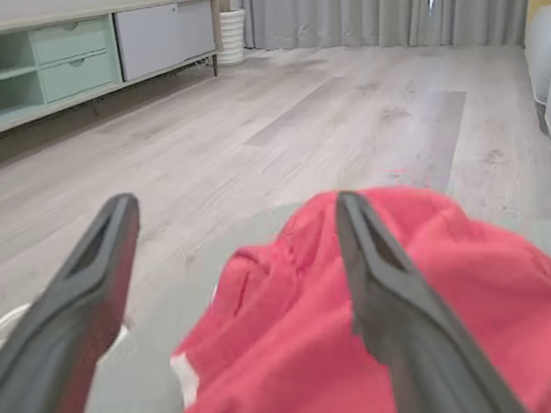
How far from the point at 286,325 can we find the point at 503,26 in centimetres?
363.5

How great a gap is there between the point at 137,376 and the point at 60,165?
5.285ft

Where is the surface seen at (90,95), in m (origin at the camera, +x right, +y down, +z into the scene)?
(-0.784, -0.470, 2.005)

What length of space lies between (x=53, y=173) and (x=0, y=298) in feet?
2.45

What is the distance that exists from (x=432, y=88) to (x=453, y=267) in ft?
7.68

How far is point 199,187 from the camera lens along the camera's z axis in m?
1.49

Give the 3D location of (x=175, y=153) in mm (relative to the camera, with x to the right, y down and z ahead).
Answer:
(-368, -196, 1773)

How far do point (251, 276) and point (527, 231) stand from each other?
268mm

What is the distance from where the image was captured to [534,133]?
1744 millimetres

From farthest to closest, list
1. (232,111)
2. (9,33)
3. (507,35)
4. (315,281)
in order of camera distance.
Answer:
(507,35) > (232,111) > (9,33) > (315,281)

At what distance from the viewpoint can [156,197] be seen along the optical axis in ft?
4.73

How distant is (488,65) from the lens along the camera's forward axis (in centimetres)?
272.8

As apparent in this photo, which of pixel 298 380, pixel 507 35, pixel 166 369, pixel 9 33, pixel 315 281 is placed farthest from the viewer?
pixel 507 35

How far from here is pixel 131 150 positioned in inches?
72.65

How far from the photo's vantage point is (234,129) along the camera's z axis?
6.571ft

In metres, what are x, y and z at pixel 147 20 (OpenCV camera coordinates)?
(-0.620, -0.902, 2.279)

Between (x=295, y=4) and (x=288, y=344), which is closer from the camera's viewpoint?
(x=288, y=344)

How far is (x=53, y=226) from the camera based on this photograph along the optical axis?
130.8 centimetres

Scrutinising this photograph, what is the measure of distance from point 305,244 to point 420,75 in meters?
2.57

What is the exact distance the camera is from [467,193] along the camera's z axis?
1360mm

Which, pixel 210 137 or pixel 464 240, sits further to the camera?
pixel 210 137

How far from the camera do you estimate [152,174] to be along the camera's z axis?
1604 mm

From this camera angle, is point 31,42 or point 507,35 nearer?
point 31,42
